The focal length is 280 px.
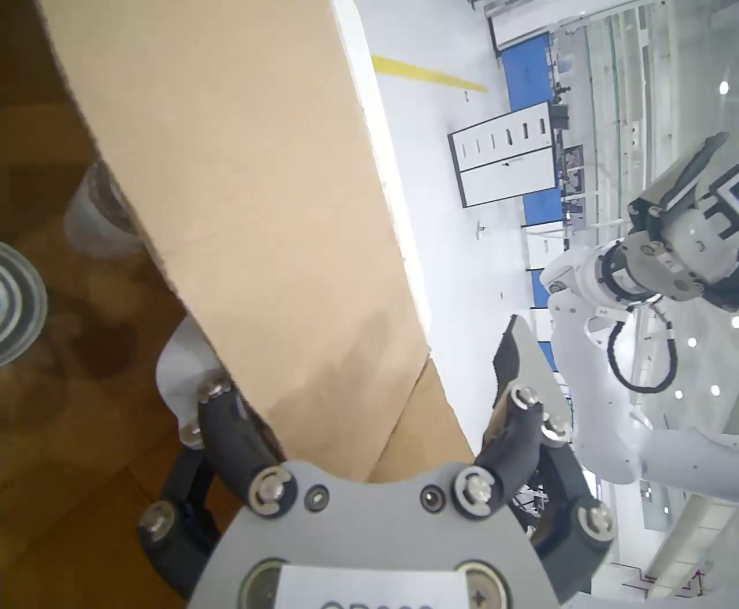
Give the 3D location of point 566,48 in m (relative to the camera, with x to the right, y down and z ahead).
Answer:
(3.220, -4.324, 4.203)

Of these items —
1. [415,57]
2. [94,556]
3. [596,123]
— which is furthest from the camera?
[596,123]

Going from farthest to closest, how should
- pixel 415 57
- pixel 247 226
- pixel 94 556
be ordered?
pixel 415 57, pixel 94 556, pixel 247 226

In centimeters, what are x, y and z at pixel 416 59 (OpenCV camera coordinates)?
(33.3, -199.3, 213.6)

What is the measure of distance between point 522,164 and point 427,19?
62.81 inches

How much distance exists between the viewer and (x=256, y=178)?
0.287 feet

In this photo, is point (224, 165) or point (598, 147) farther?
point (598, 147)

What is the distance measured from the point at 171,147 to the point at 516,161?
9.662ft

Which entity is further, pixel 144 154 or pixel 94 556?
pixel 94 556

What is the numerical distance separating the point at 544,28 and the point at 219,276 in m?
6.398

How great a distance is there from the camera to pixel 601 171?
4732 mm

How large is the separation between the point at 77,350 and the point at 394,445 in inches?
7.70

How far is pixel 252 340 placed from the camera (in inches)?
3.43

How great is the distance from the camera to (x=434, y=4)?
2.500 metres

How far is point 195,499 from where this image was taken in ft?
0.236

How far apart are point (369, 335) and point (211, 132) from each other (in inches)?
4.00

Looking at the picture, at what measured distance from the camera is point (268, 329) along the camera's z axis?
0.301 ft

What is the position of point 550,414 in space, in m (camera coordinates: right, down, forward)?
(0.052, 0.033, 0.080)

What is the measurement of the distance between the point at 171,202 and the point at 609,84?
676.6 centimetres

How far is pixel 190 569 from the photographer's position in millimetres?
57

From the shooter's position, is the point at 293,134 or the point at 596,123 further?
the point at 596,123

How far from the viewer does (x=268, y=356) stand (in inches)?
3.61

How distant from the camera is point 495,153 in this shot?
2.455m
